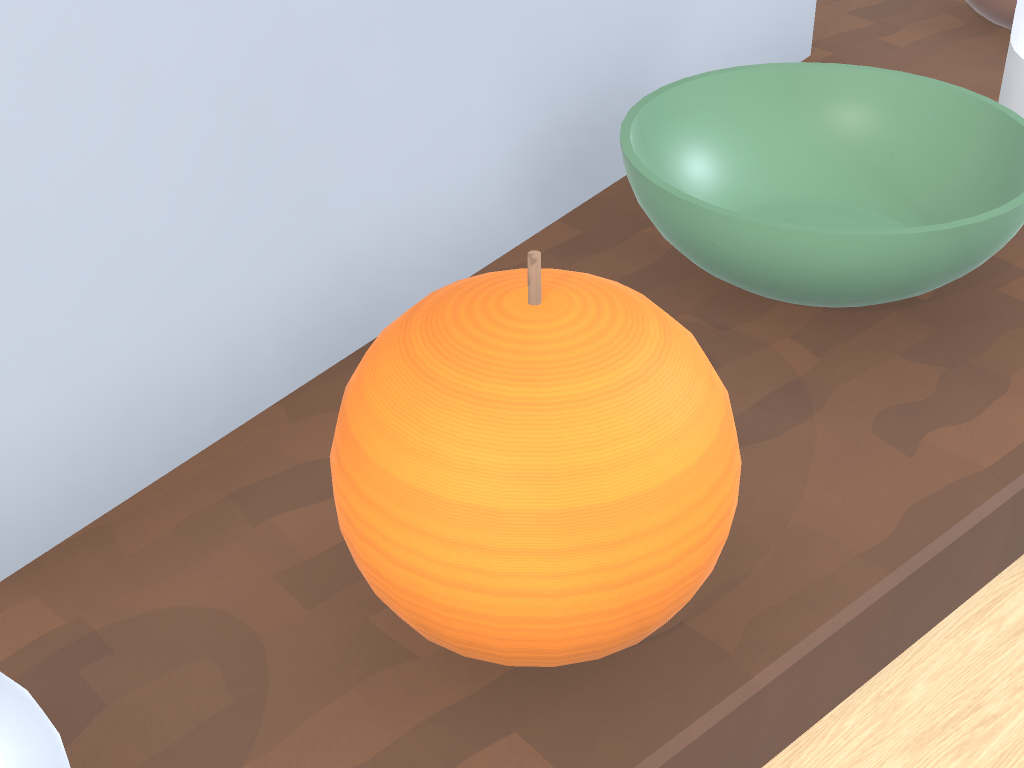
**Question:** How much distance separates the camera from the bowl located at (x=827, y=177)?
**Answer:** ~457 mm

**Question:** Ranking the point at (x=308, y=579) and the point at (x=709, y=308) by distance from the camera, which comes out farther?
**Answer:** The point at (x=709, y=308)

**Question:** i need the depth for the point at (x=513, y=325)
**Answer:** ~255 mm

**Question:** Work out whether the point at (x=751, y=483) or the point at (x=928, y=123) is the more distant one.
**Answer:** The point at (x=928, y=123)

